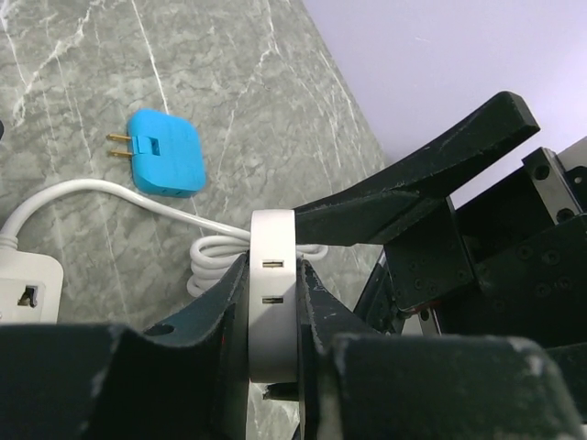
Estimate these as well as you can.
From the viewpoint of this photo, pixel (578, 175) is 5.3 inches away.
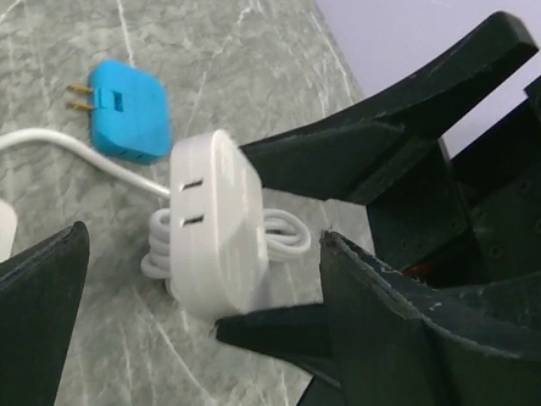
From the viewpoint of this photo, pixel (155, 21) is 15.1 inches away.
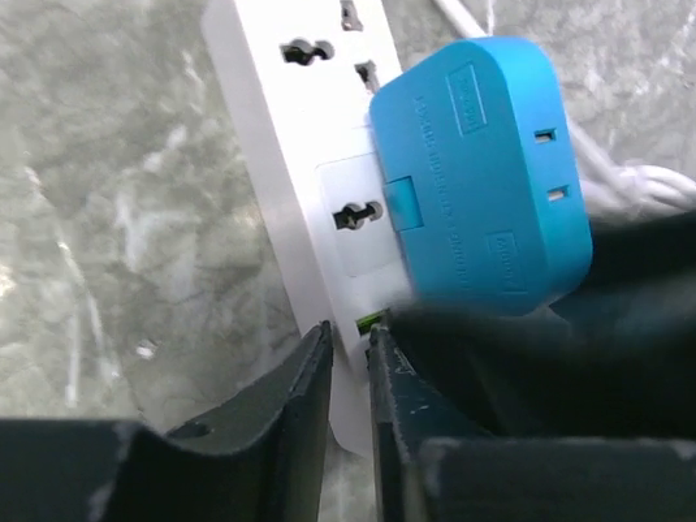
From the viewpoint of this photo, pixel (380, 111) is 5.3 inches away.
